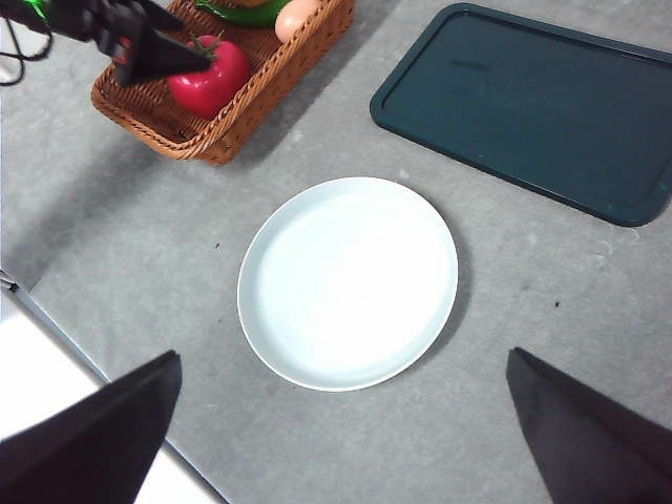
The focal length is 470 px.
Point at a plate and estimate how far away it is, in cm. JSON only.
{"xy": [347, 281], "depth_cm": 39.6}
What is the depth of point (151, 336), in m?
0.432
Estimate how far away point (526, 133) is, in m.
0.406
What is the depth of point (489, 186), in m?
0.401
